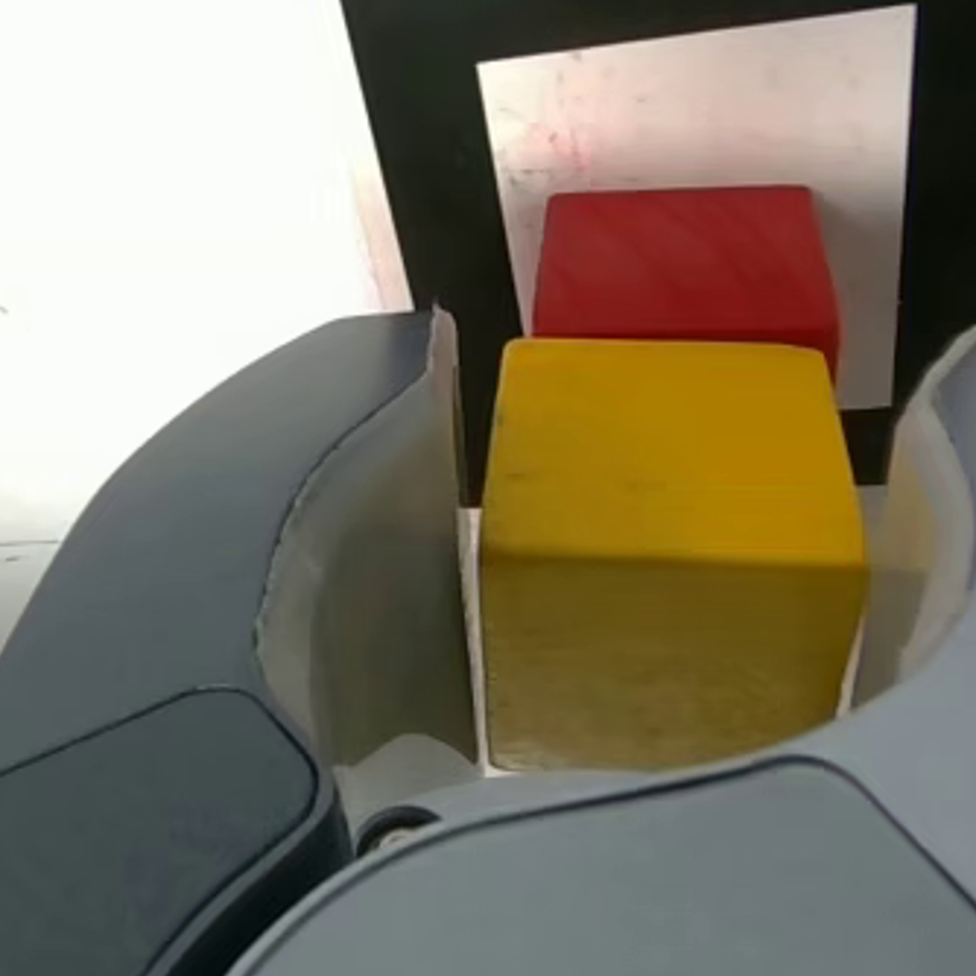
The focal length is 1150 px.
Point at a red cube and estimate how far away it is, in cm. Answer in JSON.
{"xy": [685, 258], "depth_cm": 16.1}
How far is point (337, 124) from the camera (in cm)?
17.7
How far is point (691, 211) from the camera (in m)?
0.171
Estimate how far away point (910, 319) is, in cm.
18.7
